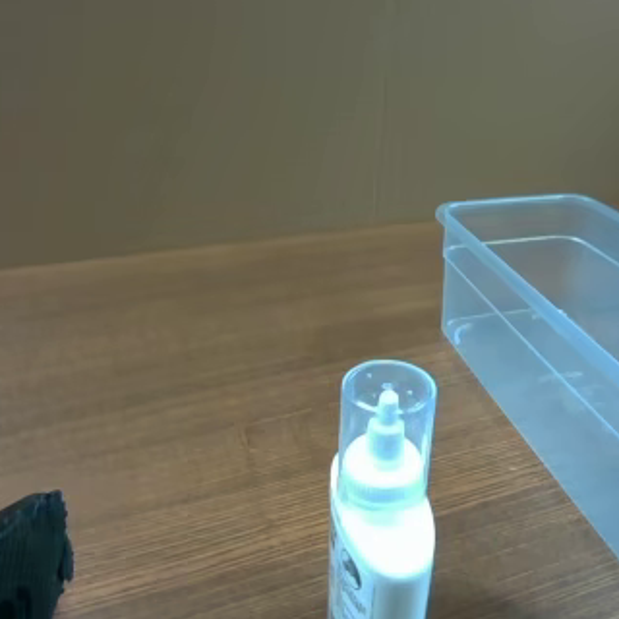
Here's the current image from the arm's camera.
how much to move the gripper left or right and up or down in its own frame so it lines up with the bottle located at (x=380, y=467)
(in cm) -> right 0.2 centimetres, down 5.4 centimetres
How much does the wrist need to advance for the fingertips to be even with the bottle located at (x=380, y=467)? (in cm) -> 7.6 centimetres
